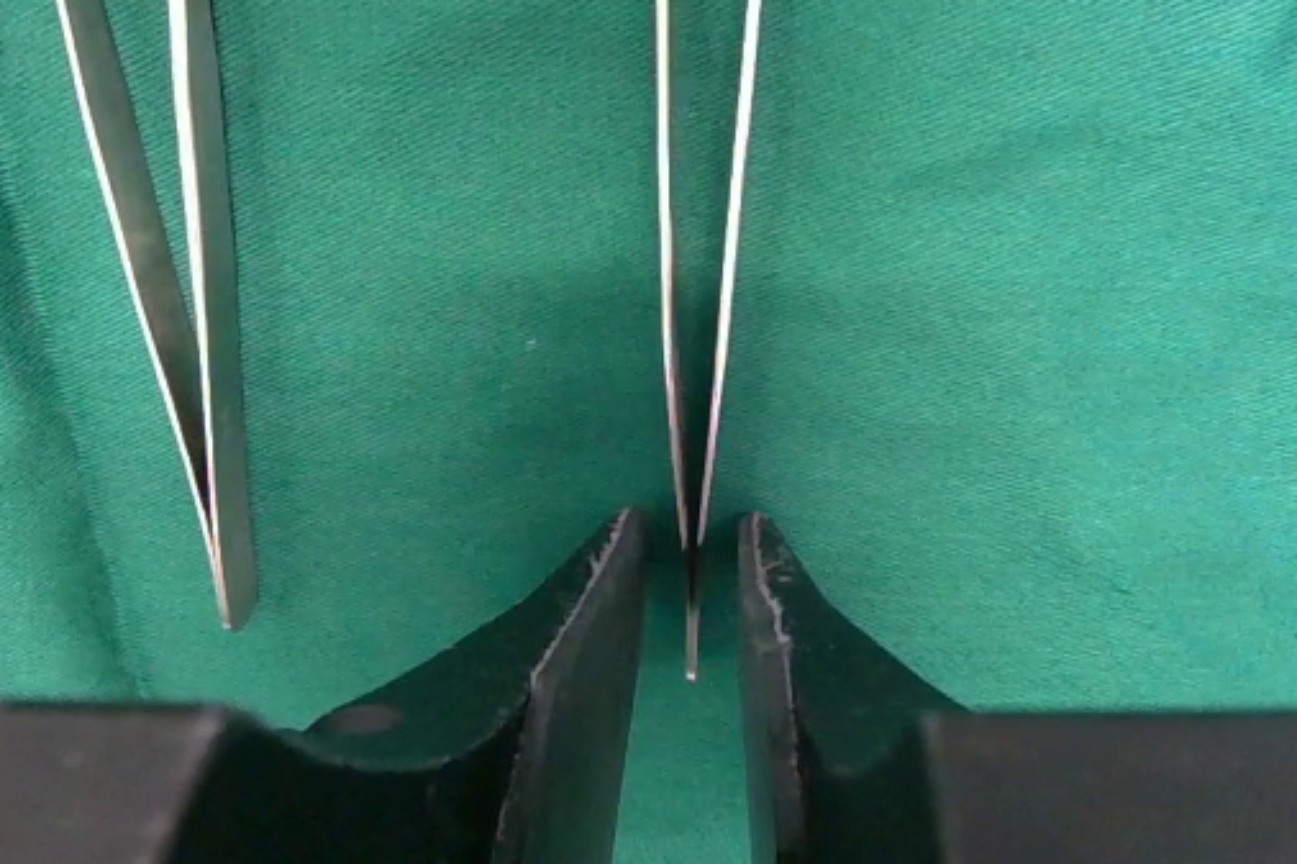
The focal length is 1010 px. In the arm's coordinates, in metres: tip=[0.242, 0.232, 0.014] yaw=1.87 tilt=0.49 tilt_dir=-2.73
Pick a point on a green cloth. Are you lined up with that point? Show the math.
Green cloth: at (1144, 357)
Where the gripper would land: (689, 539)
Offset right in the image: about 0.062 m
Offset up in the image: about 0.030 m
Image right, in the arm's axes = (cos(yaw), sin(yaw)) = (cos(1.87), sin(1.87)) = (-0.295, 0.956)
Image up, in the arm's axes = (-sin(yaw), cos(yaw)) = (-0.956, -0.295)
Move = offset right * image right + offset up * image up = 0.062 * (-0.295, 0.956) + 0.030 * (-0.956, -0.295) = (-0.047, 0.050) m
New position = tip + move = (0.242, 0.232) + (-0.047, 0.050) = (0.195, 0.282) m
Distance to move = sqrt((-0.047)^2 + 0.050^2) = 0.069 m
Lined up (within 0.02 m)? 0.069 >= 0.02, so no
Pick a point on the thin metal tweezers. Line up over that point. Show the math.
Thin metal tweezers: at (198, 357)
Where the gripper would land: (689, 539)
Offset right in the image: about -0.068 m
Offset up in the image: about 0.028 m
Image right, in the arm's axes = (cos(yaw), sin(yaw)) = (cos(1.87), sin(1.87)) = (-0.295, 0.956)
Image up, in the arm's axes = (-sin(yaw), cos(yaw)) = (-0.956, -0.295)
Move = offset right * image right + offset up * image up = -0.068 * (-0.295, 0.956) + 0.028 * (-0.956, -0.295) = (-0.007, -0.073) m
New position = tip + move = (0.242, 0.232) + (-0.007, -0.073) = (0.235, 0.159) m
Distance to move = sqrt((-0.007)^2 + (-0.073)^2) = 0.073 m
Lined up before the move (within 0.02 m)? 0.073 >= 0.02, so no
